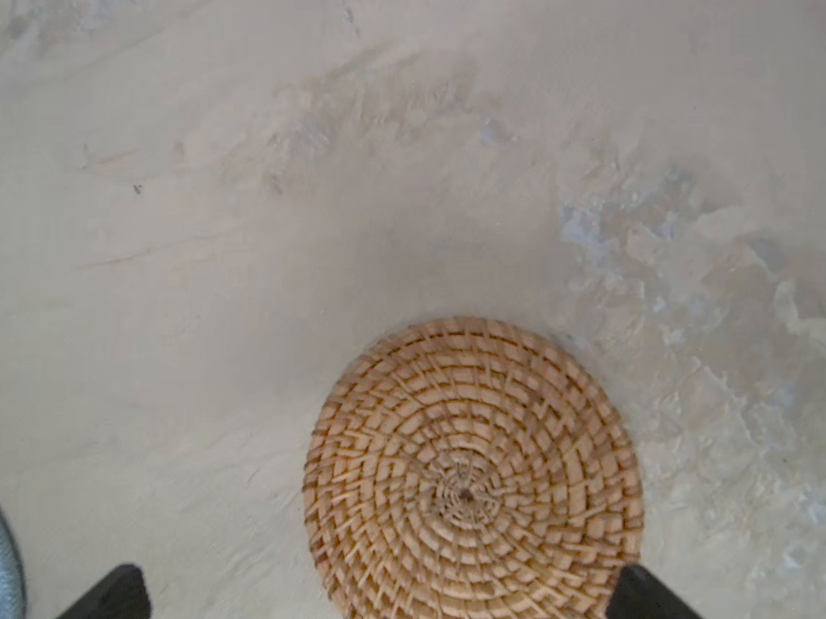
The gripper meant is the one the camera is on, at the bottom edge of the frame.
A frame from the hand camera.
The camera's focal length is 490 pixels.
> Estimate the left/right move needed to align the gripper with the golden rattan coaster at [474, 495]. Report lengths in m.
The left/right gap between the gripper fingers and the golden rattan coaster at [474, 495] measures 0.03 m to the right.
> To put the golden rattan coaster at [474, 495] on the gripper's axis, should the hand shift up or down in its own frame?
For pointing at the golden rattan coaster at [474, 495], the required vertical shift in the end effector's frame is down.
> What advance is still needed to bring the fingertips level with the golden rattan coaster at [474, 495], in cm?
The approach depth from the fingertips to the golden rattan coaster at [474, 495] is about 5 cm.
